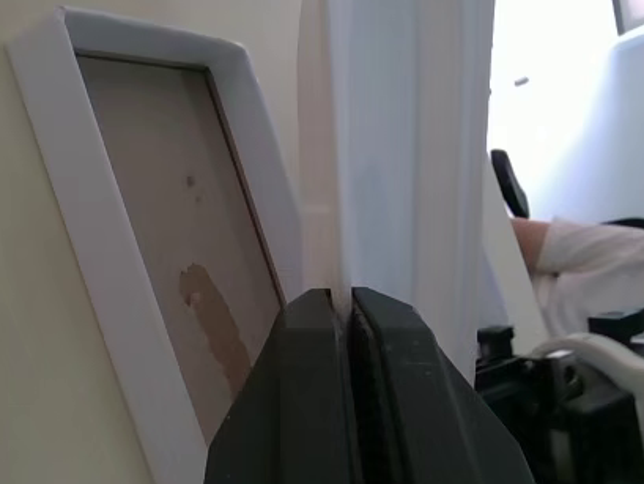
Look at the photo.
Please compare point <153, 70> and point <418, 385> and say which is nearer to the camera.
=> Point <418, 385>
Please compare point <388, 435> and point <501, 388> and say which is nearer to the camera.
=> Point <388, 435>
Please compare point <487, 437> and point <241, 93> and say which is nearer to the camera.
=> Point <487, 437>
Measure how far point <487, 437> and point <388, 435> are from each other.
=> 1.1cm
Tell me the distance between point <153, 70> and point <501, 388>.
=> 18.1cm
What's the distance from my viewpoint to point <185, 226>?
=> 22.1cm
